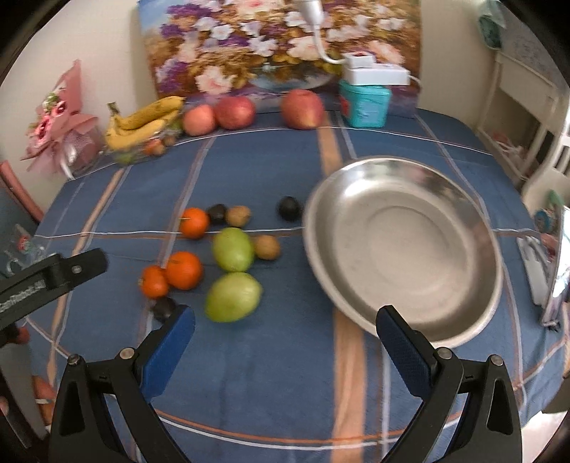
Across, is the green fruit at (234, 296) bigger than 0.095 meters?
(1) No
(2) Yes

1

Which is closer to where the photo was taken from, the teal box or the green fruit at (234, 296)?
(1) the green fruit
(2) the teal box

1

